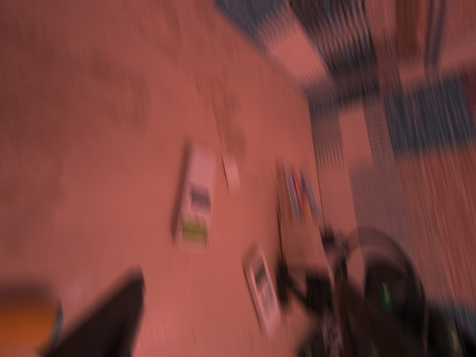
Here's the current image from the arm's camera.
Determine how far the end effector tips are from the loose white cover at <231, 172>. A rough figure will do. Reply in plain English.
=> Measured from the fingertips, the loose white cover at <231, 172> is 29 cm away.
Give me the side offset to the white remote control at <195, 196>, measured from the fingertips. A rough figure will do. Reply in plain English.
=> The horizontal offset in the image from the tool tip to the white remote control at <195, 196> is 6 cm to the left.
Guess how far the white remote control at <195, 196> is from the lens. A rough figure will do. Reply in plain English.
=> The depth of the white remote control at <195, 196> is 29 cm.
